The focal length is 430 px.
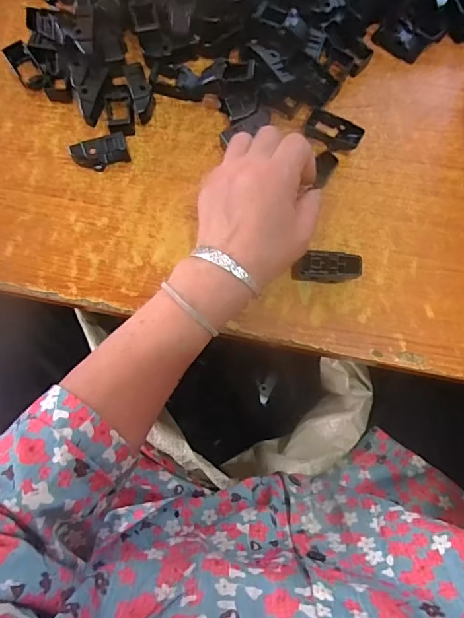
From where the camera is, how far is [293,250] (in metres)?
0.328

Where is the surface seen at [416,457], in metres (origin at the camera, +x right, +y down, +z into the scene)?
(0.175, 0.141, 0.411)

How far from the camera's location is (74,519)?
0.857 feet

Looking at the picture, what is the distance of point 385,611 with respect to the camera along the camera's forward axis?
22.7cm

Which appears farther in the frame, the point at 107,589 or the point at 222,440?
the point at 222,440

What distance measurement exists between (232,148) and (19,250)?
20.3cm

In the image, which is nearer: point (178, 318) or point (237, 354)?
point (178, 318)

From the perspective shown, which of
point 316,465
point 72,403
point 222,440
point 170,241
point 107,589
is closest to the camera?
point 107,589

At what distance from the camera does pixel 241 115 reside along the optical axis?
380 millimetres

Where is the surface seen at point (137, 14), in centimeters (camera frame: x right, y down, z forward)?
(-8.5, -26.3, 38.7)

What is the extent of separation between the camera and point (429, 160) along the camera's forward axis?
0.391m

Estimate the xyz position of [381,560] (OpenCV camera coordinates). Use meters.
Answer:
(0.099, 0.166, 0.287)

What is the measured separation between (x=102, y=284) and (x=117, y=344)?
9.4 cm

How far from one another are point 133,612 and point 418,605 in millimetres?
159

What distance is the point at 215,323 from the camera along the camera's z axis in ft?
1.009

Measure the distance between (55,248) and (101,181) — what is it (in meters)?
0.073

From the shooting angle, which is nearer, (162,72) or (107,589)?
(107,589)

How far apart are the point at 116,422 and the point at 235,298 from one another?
11.6cm

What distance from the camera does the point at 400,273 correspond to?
0.369 m

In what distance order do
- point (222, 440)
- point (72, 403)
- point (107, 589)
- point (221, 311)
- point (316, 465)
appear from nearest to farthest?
point (107, 589) < point (72, 403) < point (221, 311) < point (316, 465) < point (222, 440)

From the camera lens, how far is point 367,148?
0.396 m

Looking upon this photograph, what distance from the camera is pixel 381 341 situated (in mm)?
357

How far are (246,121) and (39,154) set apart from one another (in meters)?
0.191
